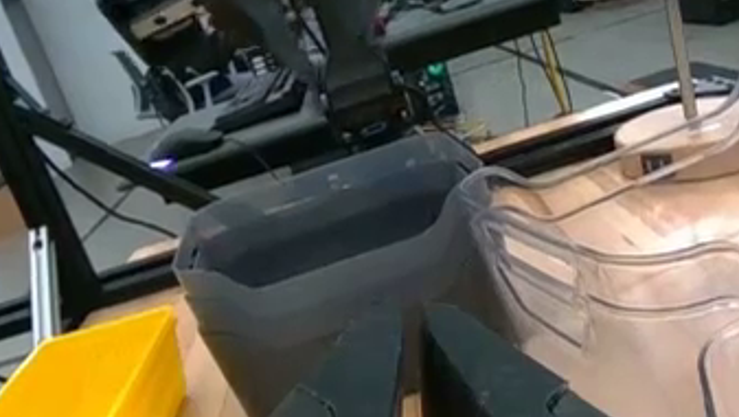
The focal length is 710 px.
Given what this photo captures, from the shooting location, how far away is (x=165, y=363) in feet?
1.643

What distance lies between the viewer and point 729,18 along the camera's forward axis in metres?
4.337

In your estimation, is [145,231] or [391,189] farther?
[145,231]

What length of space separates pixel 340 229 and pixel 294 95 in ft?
2.028

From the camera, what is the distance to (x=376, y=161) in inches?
21.65

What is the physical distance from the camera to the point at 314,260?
560 mm

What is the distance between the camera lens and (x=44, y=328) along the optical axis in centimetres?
69.8

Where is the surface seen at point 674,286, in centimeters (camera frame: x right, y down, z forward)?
(20.4, 5.2, 48.1)

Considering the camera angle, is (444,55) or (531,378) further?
(444,55)

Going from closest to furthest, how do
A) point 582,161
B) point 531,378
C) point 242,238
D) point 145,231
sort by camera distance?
point 531,378 < point 242,238 < point 582,161 < point 145,231

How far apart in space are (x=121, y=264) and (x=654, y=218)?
59.0 centimetres

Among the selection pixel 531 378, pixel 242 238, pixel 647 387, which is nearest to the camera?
pixel 531 378

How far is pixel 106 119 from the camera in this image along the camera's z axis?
4.982 meters

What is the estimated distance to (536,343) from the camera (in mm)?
464

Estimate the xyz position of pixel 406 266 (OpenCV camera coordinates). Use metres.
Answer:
(0.021, 0.034, 0.420)

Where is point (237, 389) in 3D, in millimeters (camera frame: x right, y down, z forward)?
(-84, 114, 448)

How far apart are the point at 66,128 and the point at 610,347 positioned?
0.579 metres

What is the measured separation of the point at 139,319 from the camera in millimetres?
530

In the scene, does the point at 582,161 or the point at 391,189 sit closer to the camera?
the point at 391,189

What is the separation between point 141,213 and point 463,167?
573mm

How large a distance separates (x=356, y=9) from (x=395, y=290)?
0.180m

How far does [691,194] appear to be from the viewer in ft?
1.967

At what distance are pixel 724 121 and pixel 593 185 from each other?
0.420 feet
